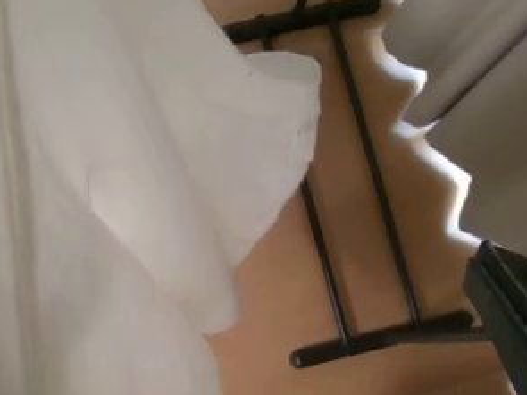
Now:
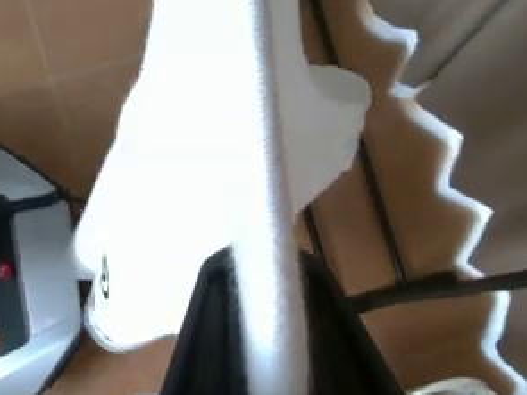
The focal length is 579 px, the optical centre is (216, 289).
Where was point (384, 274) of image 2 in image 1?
[398, 312]
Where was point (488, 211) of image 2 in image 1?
hidden
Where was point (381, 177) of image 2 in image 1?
[398, 213]
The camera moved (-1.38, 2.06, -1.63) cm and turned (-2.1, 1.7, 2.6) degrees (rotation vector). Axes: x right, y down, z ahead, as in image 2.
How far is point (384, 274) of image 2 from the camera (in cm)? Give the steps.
Match in image 1: (398, 312)
Lens distortion: small
Corrected for the turn = (398, 312) rotated by (2.1, -1.7, -2.6) degrees = (380, 283)
Parallax in y = 283 - 274 = 9 px, too small to triangulate
Depth ~ 143.6 cm
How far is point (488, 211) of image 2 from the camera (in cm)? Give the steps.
Match in image 1: hidden, so can't triangulate
Depth ~ 135.1 cm
